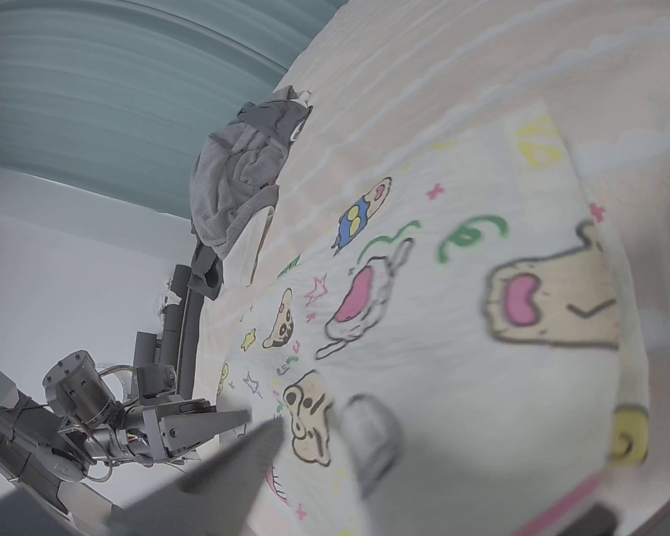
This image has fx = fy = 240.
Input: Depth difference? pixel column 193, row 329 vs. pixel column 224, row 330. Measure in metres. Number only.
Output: 1.432
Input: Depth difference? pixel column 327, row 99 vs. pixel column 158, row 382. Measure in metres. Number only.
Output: 0.170
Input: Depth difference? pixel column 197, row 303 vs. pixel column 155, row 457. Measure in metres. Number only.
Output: 1.850
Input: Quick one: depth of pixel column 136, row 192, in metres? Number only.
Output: 1.761
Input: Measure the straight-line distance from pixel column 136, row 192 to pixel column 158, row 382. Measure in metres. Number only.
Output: 2.329
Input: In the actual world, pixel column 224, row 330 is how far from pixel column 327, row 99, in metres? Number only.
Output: 0.468
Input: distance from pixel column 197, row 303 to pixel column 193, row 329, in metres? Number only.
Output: 0.226
